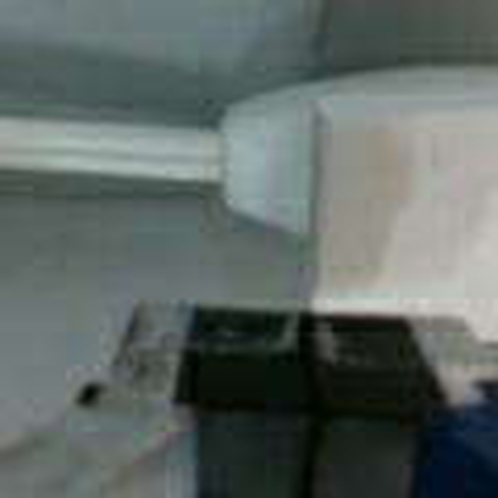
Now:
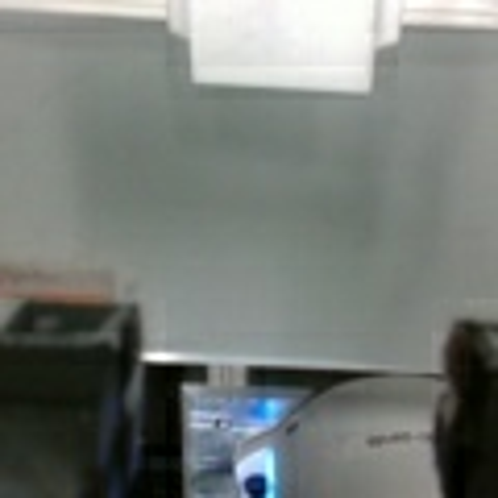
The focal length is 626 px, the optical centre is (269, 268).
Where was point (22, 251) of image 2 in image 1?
out of view
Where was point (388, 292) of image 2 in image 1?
out of view
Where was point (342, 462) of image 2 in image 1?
out of view
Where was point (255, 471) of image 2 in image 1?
out of view
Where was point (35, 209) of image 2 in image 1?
out of view
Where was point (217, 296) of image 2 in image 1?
out of view
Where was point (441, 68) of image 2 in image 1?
out of view
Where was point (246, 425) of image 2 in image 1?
out of view
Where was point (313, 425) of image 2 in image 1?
out of view
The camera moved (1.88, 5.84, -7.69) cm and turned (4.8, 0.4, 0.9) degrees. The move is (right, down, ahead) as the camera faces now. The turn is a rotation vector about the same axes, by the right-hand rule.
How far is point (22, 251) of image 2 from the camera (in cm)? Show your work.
Match in image 1: out of view, so can't triangulate
Depth by eye ≈ 20.5 cm
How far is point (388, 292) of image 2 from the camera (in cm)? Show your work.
Match in image 1: out of view, so can't triangulate
Depth by eye ≈ 20.7 cm
